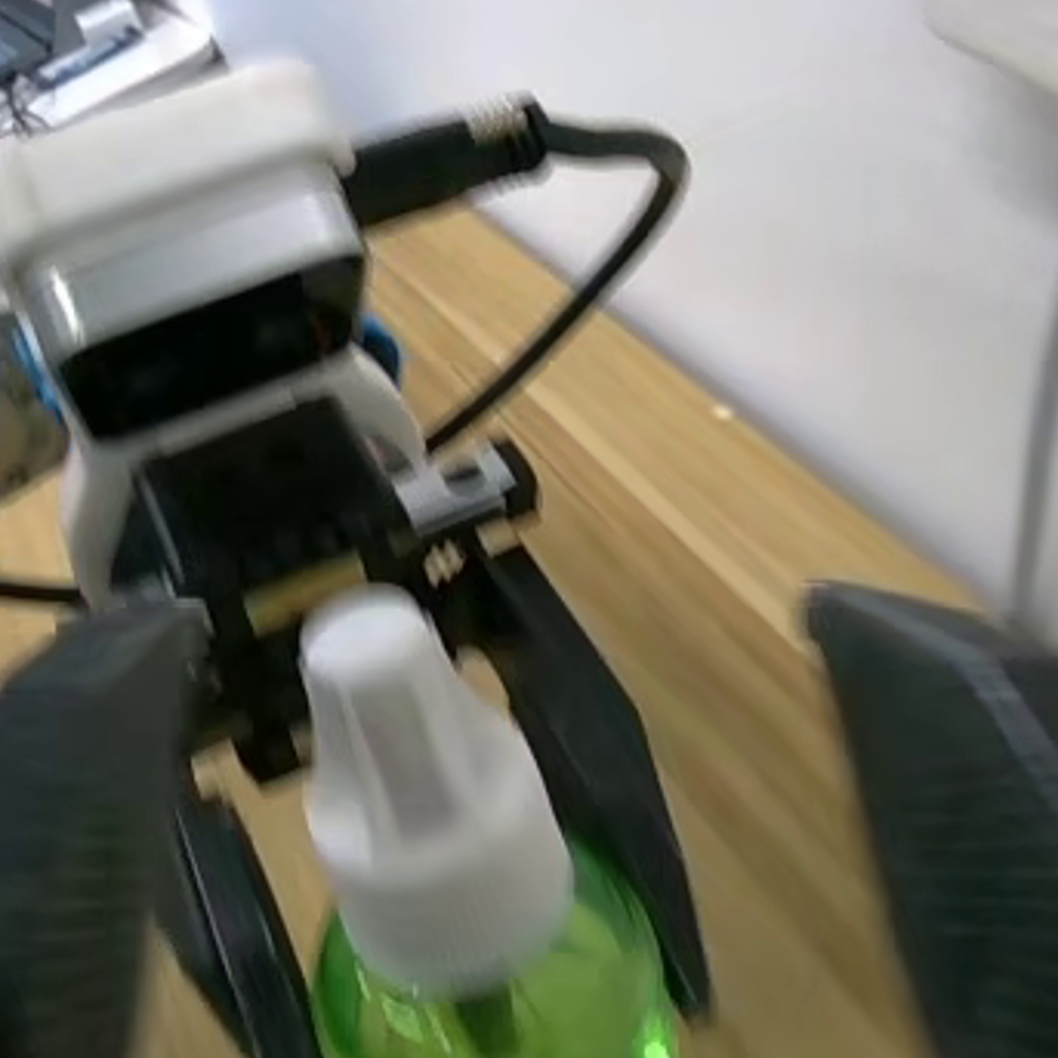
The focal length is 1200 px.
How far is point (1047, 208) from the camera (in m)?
0.28
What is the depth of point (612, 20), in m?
0.41
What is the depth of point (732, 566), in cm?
38.9
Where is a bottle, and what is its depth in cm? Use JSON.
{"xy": [495, 1019], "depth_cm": 13.8}
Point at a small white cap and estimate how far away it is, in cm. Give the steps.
Pixel: (439, 840)
Opposite edges: (312, 828), (529, 750)
Size in the image = √((529 − 312)² + (828 − 750)²) = 231 px
Actual size ≈ 2.6 cm
Distance from the camera = focal length × actual size ÷ size in the image = 1200 × 2.6 ÷ 231 = 13.5 cm
